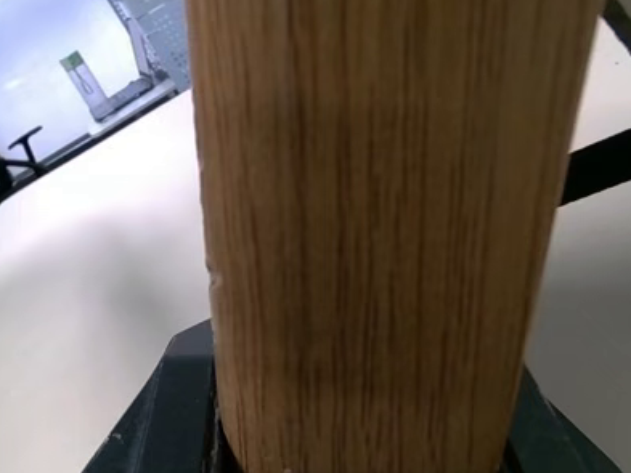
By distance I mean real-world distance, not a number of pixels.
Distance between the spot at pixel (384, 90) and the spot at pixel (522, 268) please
Just about 2 cm.
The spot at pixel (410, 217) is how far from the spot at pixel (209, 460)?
I'd say 3 cm.
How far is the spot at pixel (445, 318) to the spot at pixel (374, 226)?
It's about 1 cm.
